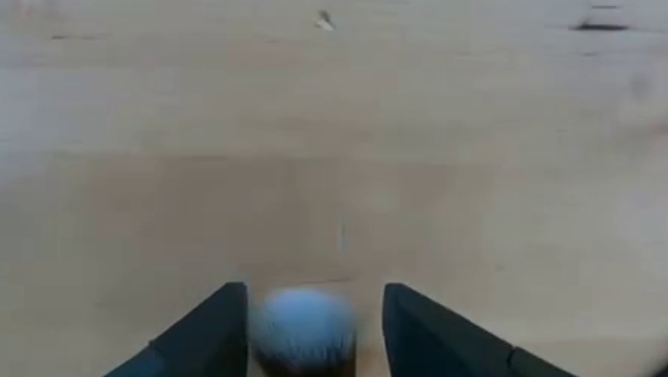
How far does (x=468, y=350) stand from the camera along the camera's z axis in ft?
0.25

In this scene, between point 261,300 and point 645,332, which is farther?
point 645,332

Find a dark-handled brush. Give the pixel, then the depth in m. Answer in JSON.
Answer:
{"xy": [307, 347], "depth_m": 0.102}

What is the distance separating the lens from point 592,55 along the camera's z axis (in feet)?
0.37

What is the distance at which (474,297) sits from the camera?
0.12 metres

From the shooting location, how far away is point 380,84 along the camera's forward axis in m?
0.10

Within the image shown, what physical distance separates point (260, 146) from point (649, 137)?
89mm

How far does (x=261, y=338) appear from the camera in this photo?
102 mm

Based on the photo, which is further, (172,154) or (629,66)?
(629,66)

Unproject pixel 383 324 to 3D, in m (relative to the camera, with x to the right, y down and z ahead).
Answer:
(0.010, 0.029, 0.106)

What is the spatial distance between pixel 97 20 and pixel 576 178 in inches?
4.15

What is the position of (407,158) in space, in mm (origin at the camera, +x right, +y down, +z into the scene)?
(15, -6, 106)

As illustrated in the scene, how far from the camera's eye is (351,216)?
105 mm

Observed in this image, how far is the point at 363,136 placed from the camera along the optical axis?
0.10 metres

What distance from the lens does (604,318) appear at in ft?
0.42

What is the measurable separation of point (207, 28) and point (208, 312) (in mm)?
52

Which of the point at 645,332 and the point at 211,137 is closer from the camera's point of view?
the point at 211,137
